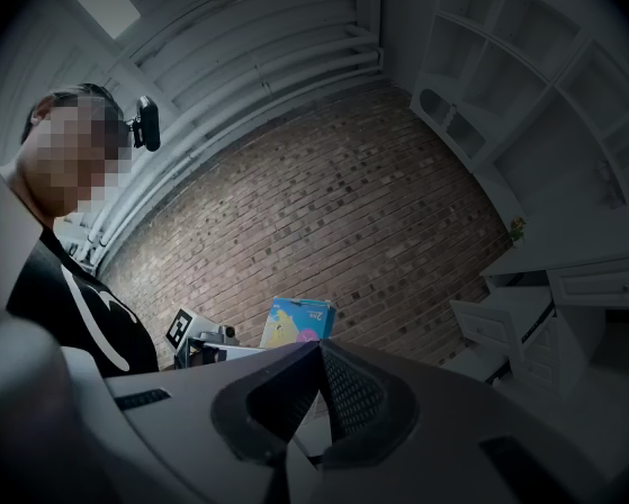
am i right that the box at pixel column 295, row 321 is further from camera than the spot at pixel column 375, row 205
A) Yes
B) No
B
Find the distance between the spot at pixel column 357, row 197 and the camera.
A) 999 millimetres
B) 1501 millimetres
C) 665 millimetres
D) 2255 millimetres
A
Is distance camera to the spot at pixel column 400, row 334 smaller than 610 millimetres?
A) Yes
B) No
B
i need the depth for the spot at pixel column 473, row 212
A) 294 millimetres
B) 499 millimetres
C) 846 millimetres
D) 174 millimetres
C
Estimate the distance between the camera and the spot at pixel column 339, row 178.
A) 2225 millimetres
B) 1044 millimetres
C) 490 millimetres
B
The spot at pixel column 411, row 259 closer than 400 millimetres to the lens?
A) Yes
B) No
B
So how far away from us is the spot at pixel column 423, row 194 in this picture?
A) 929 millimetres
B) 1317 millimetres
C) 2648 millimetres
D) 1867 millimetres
A
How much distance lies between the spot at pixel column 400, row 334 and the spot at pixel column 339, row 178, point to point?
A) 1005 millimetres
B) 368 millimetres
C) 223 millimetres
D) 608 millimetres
A
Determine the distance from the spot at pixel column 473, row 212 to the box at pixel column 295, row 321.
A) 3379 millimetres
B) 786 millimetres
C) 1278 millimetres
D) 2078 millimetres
C
